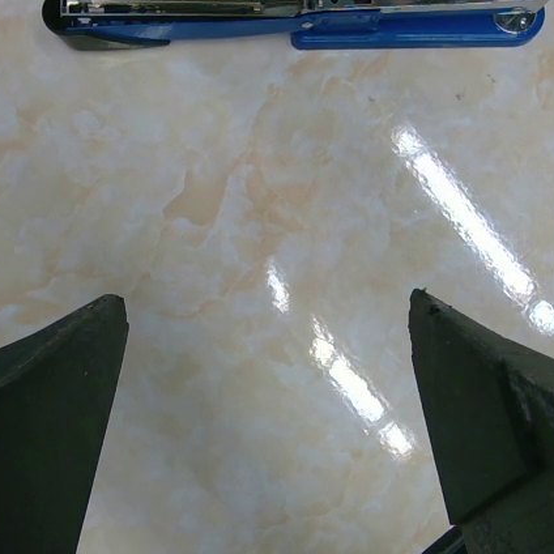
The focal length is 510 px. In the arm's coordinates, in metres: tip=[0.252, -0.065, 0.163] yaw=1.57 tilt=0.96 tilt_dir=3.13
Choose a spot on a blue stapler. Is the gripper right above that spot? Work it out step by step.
Blue stapler: at (494, 11)
Where the gripper would land: (263, 297)
Offset right in the picture ≈ 0.134 m
Offset up in the picture ≈ 0.163 m
Picture right, in the arm's axes = (cos(yaw), sin(yaw)) = (cos(1.57), sin(1.57)) = (0.001, 1.000)
Picture up, in the arm's axes = (-sin(yaw), cos(yaw)) = (-1.000, 0.001)
Move = offset right × picture right + offset up × picture up = 0.134 × (0.001, 1.000) + 0.163 × (-1.000, 0.001) = (-0.163, 0.134) m
Goal = tip + move = (0.252, -0.065) + (-0.163, 0.134) = (0.089, 0.069) m
Length of the move = √((-0.163)² + 0.134²) = 0.211 m
Lined up (within 0.02 m)? 0.211 ≥ 0.02, so no
